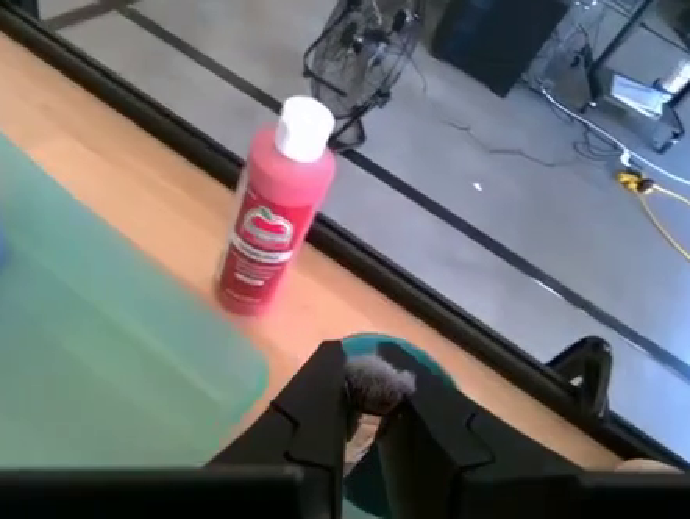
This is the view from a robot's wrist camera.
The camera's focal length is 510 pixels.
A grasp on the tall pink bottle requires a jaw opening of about 4cm.
